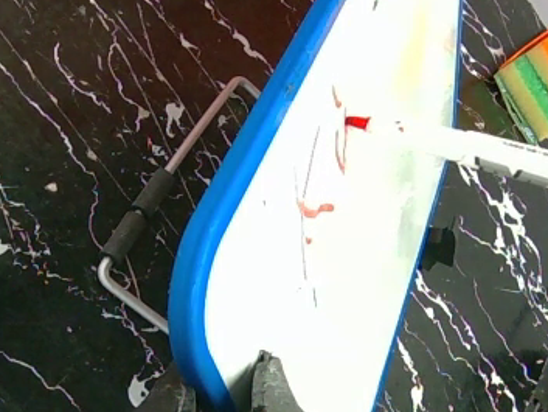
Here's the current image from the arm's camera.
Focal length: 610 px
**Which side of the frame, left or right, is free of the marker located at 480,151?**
left

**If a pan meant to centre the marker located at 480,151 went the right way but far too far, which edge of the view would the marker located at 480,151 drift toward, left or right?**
left

